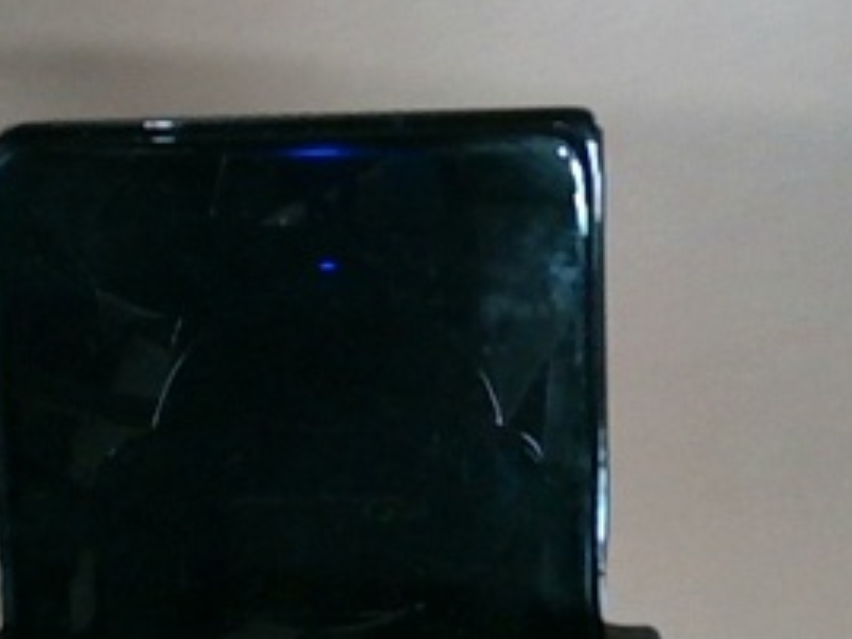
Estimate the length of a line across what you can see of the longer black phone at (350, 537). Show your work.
Real span ≈ 7.0 cm
Opposite edges: (2, 544), (602, 532)
Span in the image = √((602 - 2)² + (544 - 532)²) = 600 px
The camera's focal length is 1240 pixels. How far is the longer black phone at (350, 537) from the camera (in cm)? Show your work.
Distance = focal length · real span / span in the image = 1240 · 7.0 / 600 = 14.5 cm
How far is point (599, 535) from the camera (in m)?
0.14
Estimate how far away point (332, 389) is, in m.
0.14
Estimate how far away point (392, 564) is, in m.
0.14
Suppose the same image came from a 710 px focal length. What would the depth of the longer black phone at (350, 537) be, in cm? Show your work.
Distance = focal length · real span / span in the image = 710 · 7.0 / 600 = 8.3 cm
